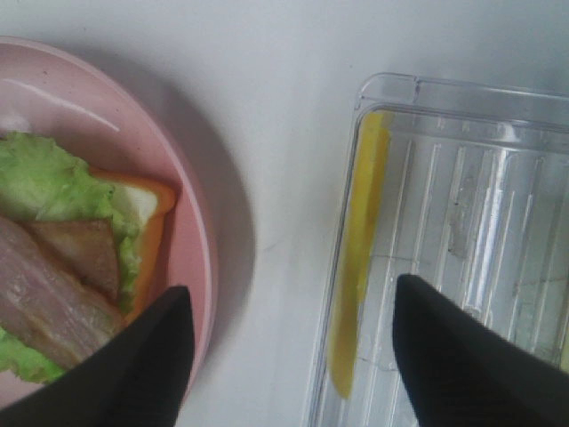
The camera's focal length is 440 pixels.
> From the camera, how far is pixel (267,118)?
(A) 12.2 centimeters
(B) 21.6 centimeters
(B) 21.6 centimeters
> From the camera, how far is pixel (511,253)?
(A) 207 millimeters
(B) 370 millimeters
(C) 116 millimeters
(A) 207 millimeters
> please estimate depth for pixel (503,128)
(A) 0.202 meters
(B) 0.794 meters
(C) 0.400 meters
(A) 0.202 meters
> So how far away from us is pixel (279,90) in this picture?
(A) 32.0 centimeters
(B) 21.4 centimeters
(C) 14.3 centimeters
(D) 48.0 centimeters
(B) 21.4 centimeters
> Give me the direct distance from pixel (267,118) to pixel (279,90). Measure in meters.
0.015 meters.
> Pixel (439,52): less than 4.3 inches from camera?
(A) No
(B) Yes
(A) No
